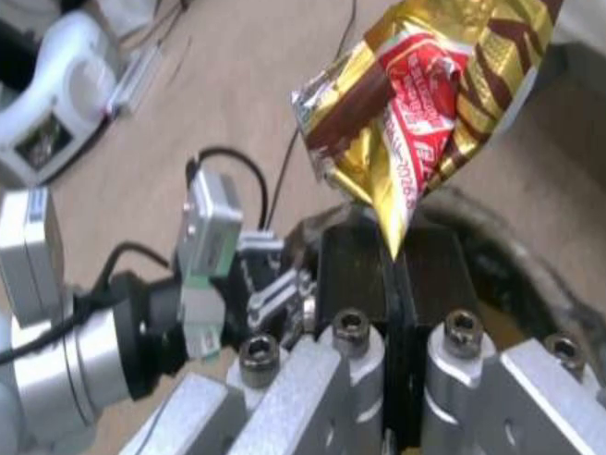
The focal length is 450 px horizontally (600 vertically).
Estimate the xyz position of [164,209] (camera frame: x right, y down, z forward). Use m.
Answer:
(-0.357, -0.038, 1.220)

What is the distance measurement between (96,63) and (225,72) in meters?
0.49

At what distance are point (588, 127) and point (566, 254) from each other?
18.0 centimetres

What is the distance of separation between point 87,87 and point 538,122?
1.42 meters

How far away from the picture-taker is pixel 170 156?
4.377 feet

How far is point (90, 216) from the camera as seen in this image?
1.44m

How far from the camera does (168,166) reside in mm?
1310

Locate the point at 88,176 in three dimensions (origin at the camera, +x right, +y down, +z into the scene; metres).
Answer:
(-0.720, -0.133, 1.589)

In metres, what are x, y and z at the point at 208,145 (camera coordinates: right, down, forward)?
(-0.250, -0.168, 1.243)

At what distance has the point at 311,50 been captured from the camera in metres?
1.18

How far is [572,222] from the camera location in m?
0.63

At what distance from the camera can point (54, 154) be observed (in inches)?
66.28

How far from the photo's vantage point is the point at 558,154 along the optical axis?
0.69m

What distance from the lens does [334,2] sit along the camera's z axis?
1229 mm

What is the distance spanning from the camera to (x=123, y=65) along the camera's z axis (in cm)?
164.0

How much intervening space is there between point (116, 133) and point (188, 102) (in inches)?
13.82
